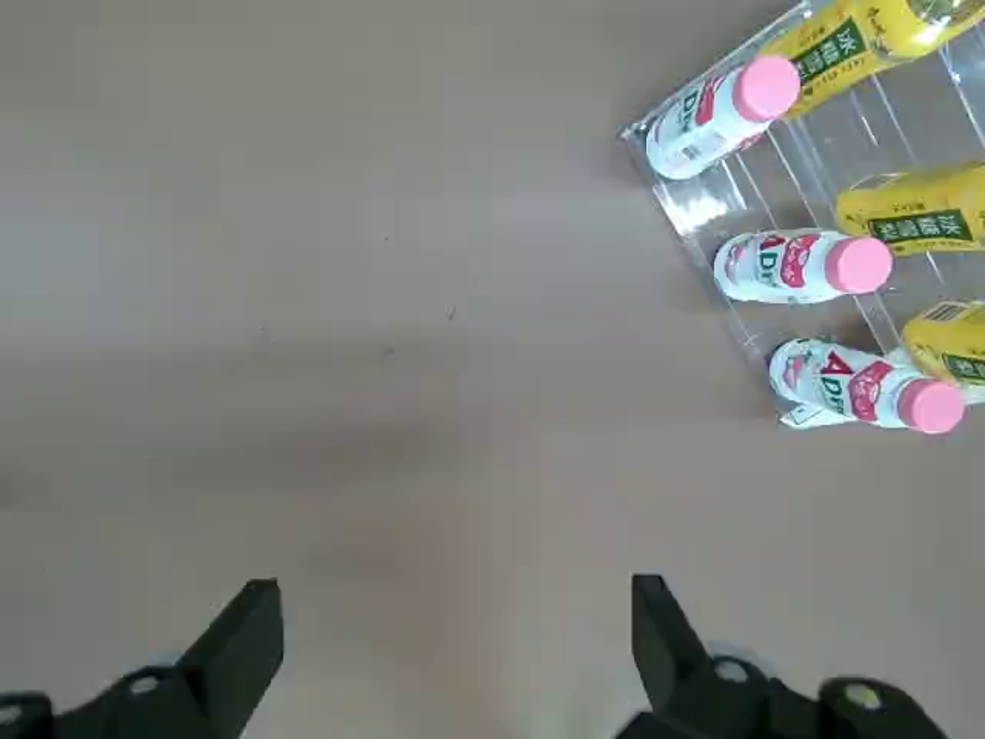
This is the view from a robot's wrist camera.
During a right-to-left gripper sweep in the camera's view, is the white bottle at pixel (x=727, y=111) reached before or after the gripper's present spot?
before

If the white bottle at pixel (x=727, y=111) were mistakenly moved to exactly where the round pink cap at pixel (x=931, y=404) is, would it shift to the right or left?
right

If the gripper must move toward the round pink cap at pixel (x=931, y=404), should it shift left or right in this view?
right

